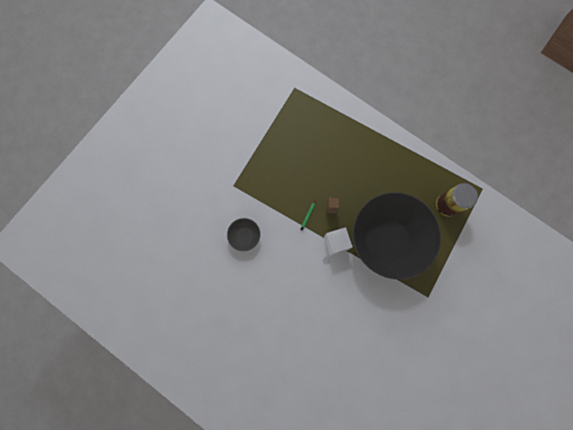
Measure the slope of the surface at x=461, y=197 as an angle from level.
around 1 deg
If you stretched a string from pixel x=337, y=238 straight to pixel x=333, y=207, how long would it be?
around 8 cm
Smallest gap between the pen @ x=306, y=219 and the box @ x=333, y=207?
around 3 cm
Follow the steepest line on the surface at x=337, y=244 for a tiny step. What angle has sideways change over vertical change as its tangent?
around 90 deg
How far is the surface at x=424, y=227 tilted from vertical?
around 27 deg
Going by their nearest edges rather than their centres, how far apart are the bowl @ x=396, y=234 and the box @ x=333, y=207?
around 5 cm
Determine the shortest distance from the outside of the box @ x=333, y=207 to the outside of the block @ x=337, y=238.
around 5 cm
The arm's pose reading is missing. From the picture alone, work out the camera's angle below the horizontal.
around 79 deg
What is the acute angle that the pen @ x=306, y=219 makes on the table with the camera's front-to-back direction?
around 25 deg
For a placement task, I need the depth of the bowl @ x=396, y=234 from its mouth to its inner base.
around 10 cm
